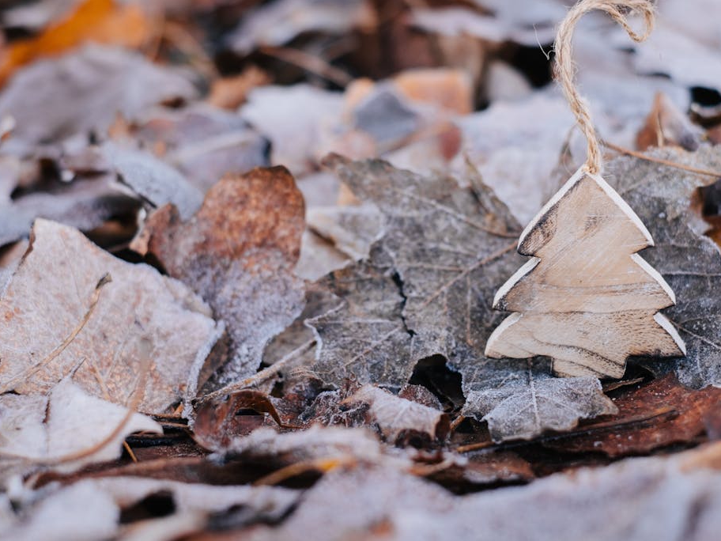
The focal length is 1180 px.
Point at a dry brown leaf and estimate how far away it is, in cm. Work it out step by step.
Location: (239, 257)
Edges: (232, 175), (251, 373)
Span in the image = sqrt((251 - 232)^2 + (373 - 175)^2) = 199 px
Physical span ≈ 6.5 cm
Distance = focal length * physical span / span in the image = 1180 * 6.5 / 199 = 38.5 cm
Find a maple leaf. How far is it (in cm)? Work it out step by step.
Location: (439, 304)
Edges: (330, 160), (541, 432)
Span in the image = sqrt((541 - 330)^2 + (432 - 160)^2) = 344 px
Physical span ≈ 10.7 cm
Distance = focal length * physical span / span in the image = 1180 * 10.7 / 344 = 36.7 cm
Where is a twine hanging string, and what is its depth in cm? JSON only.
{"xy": [568, 65], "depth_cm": 32.5}
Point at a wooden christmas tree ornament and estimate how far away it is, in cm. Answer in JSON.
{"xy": [587, 255], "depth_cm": 33.1}
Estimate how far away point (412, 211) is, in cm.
37.6
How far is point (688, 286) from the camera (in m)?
0.351
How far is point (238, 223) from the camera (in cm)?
38.8
